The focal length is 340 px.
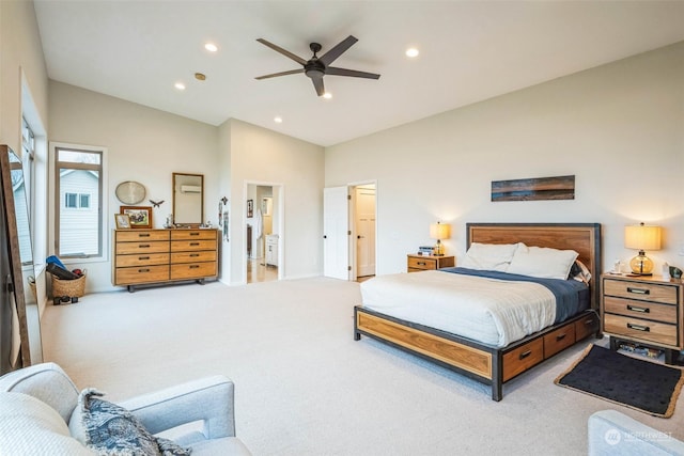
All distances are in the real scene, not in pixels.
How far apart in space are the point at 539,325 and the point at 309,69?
10.8 feet

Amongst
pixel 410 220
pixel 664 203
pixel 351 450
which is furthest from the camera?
pixel 410 220

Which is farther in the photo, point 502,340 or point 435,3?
point 435,3

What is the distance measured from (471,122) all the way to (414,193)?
1.49 metres

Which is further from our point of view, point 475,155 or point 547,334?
point 475,155

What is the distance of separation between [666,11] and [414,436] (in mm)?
4018

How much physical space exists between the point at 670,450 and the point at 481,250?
11.9ft

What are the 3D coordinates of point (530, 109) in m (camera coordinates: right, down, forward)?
(2.49, -1.57, 4.44)

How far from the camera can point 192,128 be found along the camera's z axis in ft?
22.4

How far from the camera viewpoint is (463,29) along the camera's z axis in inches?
130

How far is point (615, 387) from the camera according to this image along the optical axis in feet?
8.43

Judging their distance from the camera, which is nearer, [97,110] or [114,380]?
[114,380]

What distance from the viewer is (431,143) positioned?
5660 millimetres

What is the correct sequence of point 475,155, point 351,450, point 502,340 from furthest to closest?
1. point 475,155
2. point 502,340
3. point 351,450

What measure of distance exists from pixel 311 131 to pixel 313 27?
3.42 meters

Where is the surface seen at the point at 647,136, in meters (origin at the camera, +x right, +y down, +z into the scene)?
(3.23, -0.97, 3.56)

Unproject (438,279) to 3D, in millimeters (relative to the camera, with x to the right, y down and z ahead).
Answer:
(1004, 533, 3488)

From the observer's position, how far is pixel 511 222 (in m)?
4.62

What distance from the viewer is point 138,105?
6.22 meters

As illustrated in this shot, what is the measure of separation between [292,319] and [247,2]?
3.52 metres

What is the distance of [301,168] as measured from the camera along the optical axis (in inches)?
295

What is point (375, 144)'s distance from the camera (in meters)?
6.66

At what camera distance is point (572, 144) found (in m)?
4.09
